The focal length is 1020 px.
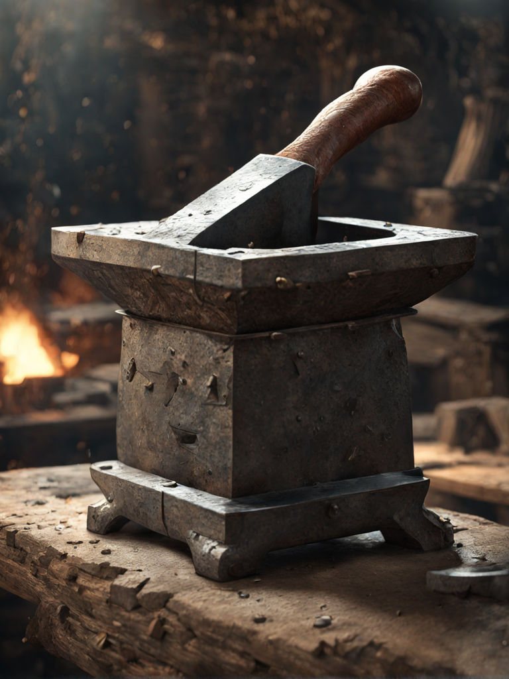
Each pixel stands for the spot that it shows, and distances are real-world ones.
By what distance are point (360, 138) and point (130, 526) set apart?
165cm

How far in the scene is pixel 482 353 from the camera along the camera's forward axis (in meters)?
8.76

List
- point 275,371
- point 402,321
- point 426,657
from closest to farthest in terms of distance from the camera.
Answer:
1. point 426,657
2. point 275,371
3. point 402,321

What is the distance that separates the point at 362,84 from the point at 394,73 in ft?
0.40

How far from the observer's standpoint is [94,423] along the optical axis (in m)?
7.56

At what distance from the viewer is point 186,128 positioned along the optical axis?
989 centimetres

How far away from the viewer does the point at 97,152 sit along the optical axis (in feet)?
31.5

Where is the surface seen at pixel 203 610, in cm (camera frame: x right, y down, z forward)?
(-15, 81, 302)

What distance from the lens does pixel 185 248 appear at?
10.2 ft

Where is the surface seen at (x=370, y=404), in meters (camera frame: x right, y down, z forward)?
(0.40, 0.22, 3.48)

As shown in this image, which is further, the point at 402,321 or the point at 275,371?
the point at 402,321

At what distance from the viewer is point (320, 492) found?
3.36 m

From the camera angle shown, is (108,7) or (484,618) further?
(108,7)

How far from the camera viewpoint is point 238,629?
2926 mm

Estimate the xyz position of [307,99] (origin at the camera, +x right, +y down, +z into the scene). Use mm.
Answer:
(537, -2416, 10227)

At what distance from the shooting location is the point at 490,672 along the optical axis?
2674mm

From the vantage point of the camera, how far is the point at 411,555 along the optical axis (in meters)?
3.52

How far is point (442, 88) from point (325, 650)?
8.33 metres

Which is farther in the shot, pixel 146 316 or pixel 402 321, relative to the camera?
pixel 402 321

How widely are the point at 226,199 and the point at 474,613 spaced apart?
1.53 m

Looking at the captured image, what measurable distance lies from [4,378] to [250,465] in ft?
15.9

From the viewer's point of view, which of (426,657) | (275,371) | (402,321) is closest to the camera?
(426,657)

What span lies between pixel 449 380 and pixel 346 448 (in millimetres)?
5685
